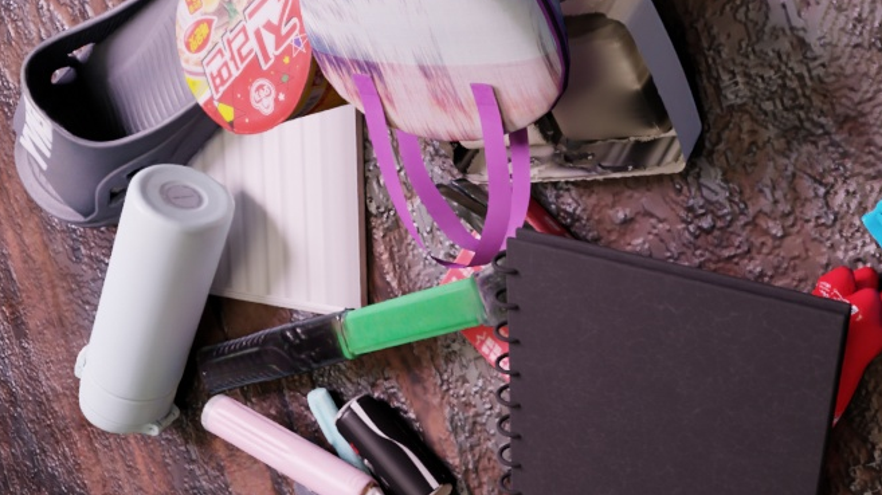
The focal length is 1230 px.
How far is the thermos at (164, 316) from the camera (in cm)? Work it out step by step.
Edges: (189, 166), (111, 432)
Actual size across the view ≈ 18.6 cm
Size in pixels = √((189 - 111)² + (432 - 166)²) = 277 px
Distance from the camera = focal length × actual size / size in pixels = 1230 × 18.6 / 277 = 82.6 cm
